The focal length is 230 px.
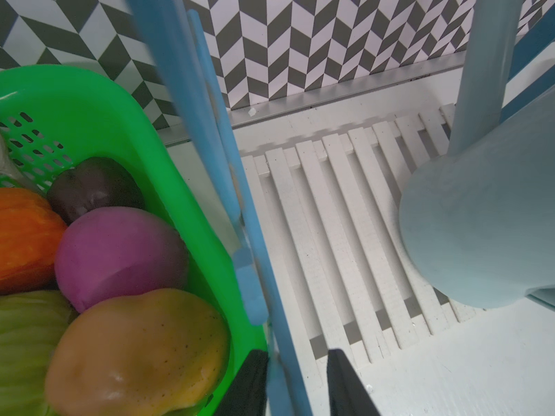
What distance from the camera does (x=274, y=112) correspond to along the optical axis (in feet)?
0.95

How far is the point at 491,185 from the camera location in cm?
16.3

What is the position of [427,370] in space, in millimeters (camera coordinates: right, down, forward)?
(138, 140, 214)

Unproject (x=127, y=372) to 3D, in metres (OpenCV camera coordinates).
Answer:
(-0.071, 0.072, 0.106)

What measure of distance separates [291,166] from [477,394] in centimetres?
26.9

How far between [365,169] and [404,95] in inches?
5.24

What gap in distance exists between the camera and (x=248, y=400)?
0.202ft

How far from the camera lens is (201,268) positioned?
13.5 cm

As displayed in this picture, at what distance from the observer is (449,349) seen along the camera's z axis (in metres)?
0.22

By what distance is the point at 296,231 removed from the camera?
24.1 centimetres

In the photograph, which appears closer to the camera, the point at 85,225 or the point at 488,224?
the point at 85,225

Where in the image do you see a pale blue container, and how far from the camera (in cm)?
[508, 216], 15.6 cm

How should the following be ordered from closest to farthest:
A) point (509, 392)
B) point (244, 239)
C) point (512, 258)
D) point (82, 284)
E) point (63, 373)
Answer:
point (244, 239) → point (63, 373) → point (82, 284) → point (512, 258) → point (509, 392)

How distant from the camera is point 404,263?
0.24 metres

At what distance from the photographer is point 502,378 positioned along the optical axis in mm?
219

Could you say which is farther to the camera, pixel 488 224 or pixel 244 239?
pixel 488 224

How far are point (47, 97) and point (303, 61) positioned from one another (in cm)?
23.2
